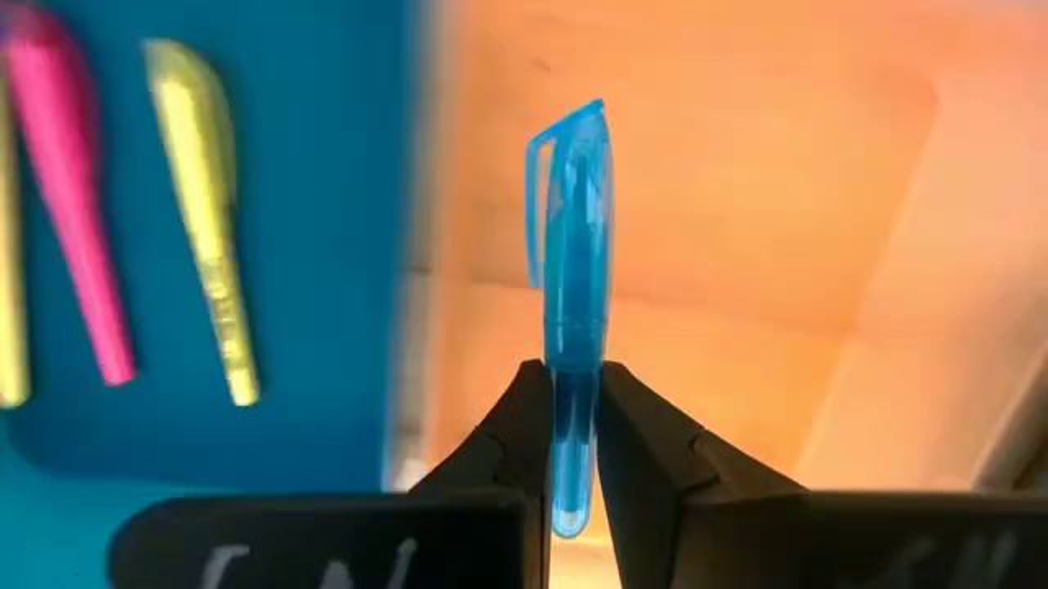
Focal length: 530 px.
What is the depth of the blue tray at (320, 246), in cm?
20.4
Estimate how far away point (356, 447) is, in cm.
24.2
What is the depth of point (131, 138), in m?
0.186
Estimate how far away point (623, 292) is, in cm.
21.8
